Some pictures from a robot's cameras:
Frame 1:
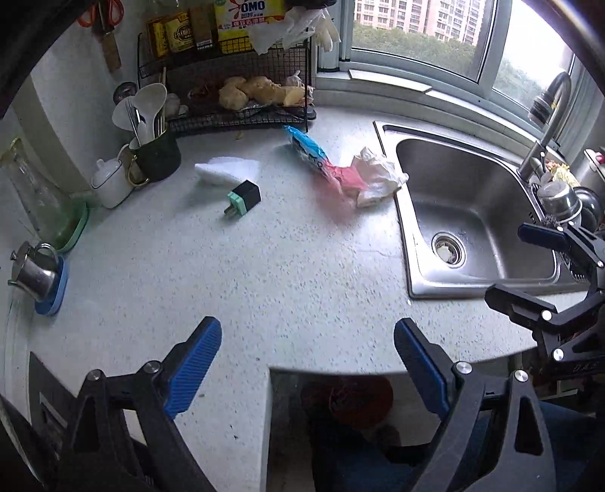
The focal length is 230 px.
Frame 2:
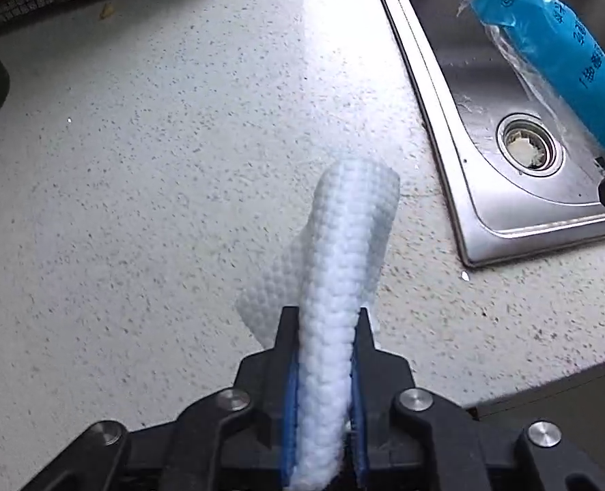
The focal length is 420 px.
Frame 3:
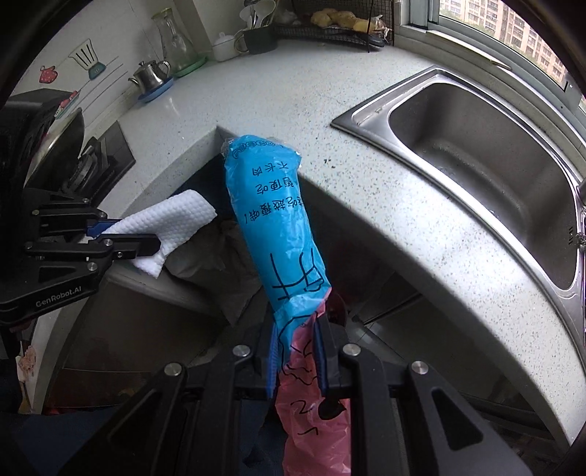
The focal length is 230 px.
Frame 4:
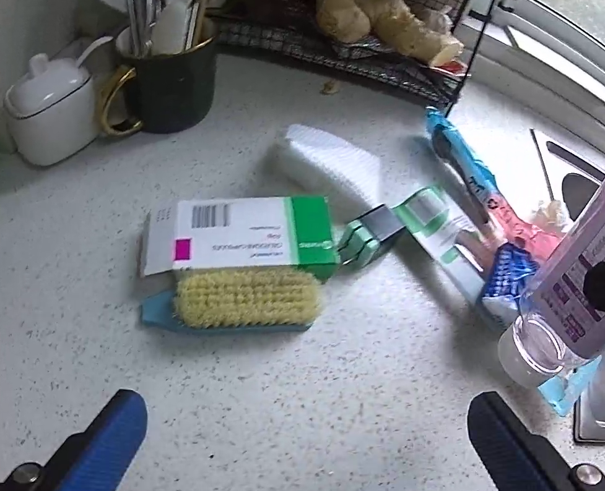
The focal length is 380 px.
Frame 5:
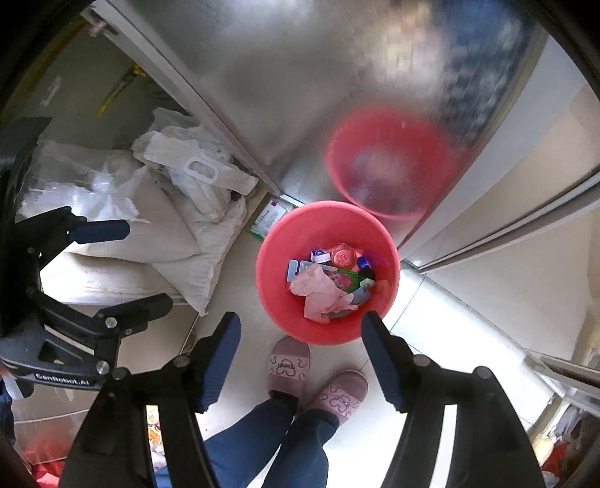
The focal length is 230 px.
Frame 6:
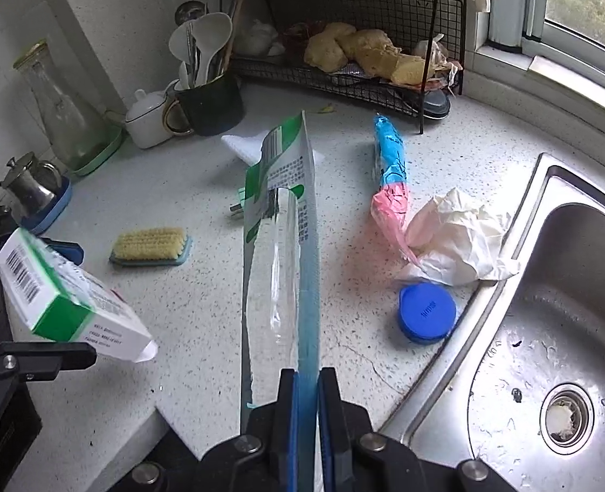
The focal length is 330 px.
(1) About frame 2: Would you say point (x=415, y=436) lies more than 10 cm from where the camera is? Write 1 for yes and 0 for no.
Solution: 0
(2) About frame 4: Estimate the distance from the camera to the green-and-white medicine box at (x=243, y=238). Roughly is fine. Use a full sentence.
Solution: The distance between the lens and the green-and-white medicine box at (x=243, y=238) is 25 cm.
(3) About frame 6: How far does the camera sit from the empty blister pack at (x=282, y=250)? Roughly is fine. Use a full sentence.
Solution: The empty blister pack at (x=282, y=250) appears at a camera distance of 14 cm.
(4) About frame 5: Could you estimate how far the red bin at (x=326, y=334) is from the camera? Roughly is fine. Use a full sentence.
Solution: The red bin at (x=326, y=334) is at a depth of 39 cm.
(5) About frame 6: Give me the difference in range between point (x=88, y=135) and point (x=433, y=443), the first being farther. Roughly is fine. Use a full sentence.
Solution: Subtracting the depth of point (x=433, y=443) from that of point (x=88, y=135) gives 27 cm.
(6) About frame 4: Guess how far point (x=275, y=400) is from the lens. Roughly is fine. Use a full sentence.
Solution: Seen from the camera, point (x=275, y=400) lies at a depth of 22 cm.
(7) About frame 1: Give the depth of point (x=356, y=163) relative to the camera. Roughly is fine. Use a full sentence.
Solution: Along the camera's viewing axis, point (x=356, y=163) is 30 cm out.
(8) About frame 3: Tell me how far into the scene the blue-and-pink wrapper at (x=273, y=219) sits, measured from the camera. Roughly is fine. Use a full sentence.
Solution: The z-distance from the camera to the blue-and-pink wrapper at (x=273, y=219) is 10 cm.
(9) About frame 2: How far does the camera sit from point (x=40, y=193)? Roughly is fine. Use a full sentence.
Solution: Point (x=40, y=193) has a depth from the camera of 30 cm.
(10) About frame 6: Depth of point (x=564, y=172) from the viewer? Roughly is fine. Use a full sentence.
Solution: Point (x=564, y=172) is at a depth of 31 cm.
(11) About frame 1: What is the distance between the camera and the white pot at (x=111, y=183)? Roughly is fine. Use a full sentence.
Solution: As far as I can tell, the white pot at (x=111, y=183) is 30 cm from the camera.
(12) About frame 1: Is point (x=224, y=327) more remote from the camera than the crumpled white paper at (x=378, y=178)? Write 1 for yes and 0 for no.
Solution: 0
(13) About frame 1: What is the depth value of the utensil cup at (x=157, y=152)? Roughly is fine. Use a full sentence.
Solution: The utensil cup at (x=157, y=152) lies at roughly 32 cm from the camera.
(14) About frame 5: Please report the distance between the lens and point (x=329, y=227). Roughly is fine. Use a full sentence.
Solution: From the lens, point (x=329, y=227) is about 43 cm away.
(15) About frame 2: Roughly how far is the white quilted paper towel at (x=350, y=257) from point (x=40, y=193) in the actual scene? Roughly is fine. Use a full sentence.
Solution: Taking depth into account, the white quilted paper towel at (x=350, y=257) and point (x=40, y=193) are 30 cm apart.
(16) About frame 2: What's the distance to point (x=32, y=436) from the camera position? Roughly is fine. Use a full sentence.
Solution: The camera is separated from point (x=32, y=436) by 23 cm.
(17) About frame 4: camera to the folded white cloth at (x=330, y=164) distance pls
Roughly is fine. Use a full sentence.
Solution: The folded white cloth at (x=330, y=164) has a depth from the camera of 28 cm.
